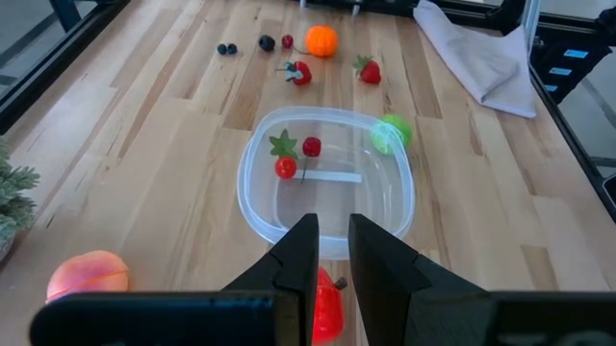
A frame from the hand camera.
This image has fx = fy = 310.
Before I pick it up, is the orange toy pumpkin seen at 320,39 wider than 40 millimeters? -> yes
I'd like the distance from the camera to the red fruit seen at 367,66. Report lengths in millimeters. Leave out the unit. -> 469
